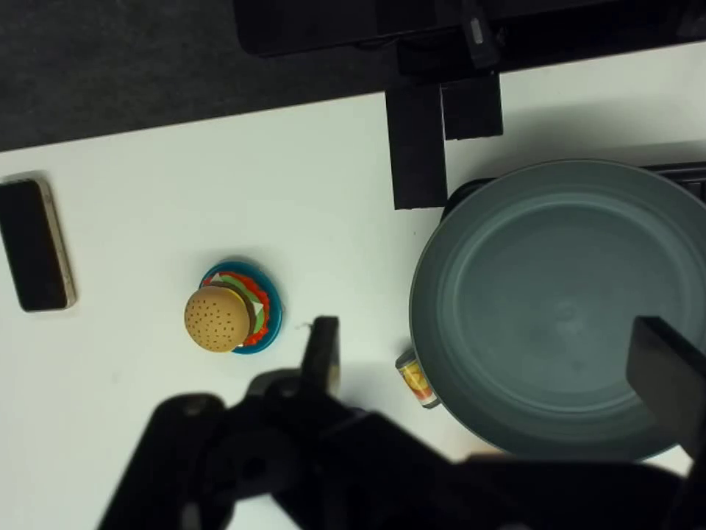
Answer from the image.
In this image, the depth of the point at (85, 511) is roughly 718 millimetres.
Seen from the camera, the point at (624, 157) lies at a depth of 436 millimetres.
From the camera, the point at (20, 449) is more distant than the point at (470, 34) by 329 millimetres.
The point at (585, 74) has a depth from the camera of 432 millimetres.
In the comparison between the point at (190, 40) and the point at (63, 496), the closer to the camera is the point at (63, 496).
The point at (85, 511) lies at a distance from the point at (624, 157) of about 757 millimetres.
